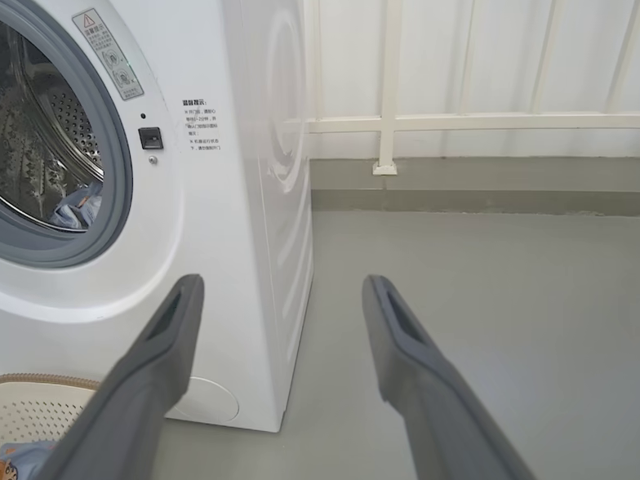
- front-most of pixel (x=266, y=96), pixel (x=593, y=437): pixel (x=266, y=96)
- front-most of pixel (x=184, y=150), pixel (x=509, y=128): pixel (x=184, y=150)
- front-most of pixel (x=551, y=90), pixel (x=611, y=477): pixel (x=611, y=477)
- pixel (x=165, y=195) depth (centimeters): 39.7
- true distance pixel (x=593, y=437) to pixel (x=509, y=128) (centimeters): 78.2
